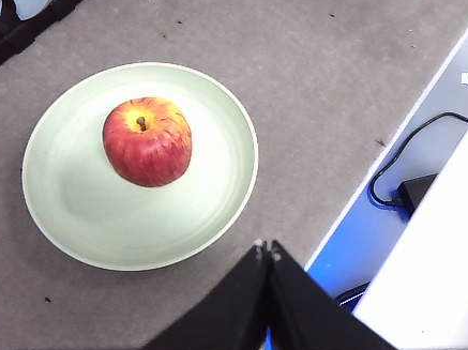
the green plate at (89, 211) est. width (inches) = 8
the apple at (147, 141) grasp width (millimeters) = 73
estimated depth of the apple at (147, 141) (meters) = 0.39
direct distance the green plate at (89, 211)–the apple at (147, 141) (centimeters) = 9
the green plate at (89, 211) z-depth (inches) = 17
